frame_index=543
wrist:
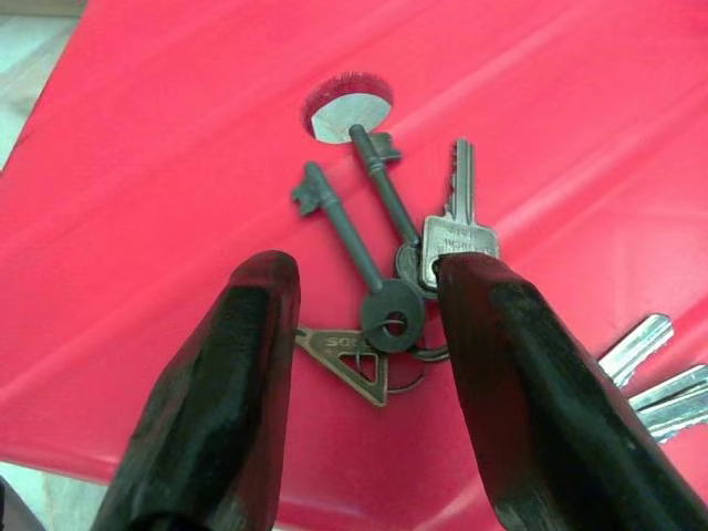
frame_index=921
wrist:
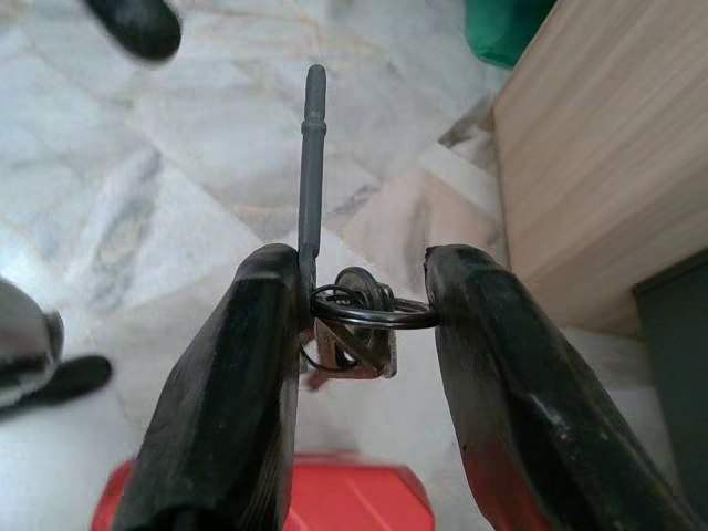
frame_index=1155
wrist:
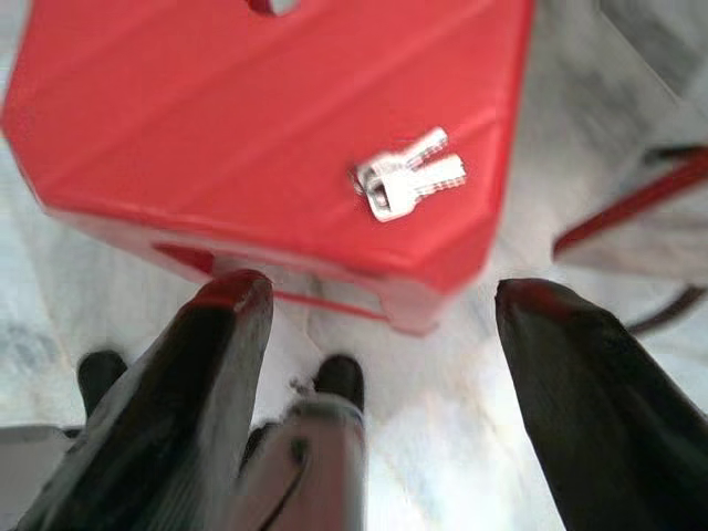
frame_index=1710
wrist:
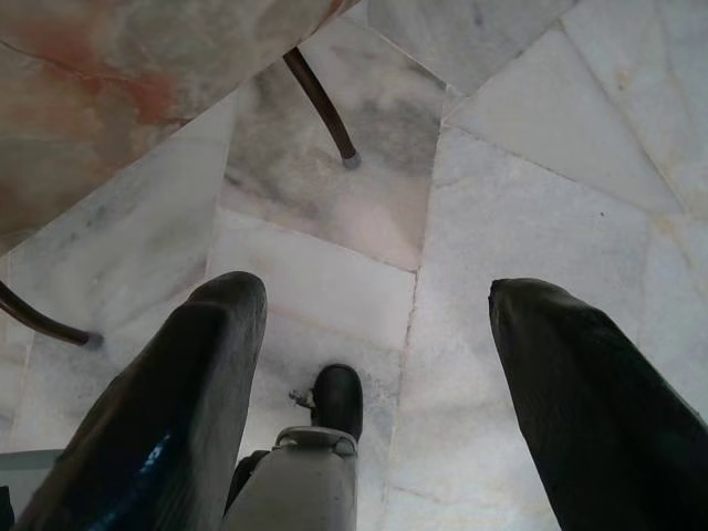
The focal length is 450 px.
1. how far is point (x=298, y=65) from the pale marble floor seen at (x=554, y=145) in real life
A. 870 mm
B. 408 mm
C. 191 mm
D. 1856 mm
B.
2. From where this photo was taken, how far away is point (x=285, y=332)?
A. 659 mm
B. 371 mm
A.
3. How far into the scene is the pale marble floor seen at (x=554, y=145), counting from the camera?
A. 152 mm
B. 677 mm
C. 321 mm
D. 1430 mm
B.
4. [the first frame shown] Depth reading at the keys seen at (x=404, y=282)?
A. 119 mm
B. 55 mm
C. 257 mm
A.
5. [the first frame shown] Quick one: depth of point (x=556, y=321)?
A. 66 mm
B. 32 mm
A.
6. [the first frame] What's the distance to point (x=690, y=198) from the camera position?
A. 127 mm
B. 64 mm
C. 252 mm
A.
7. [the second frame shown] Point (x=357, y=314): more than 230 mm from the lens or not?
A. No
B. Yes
A.
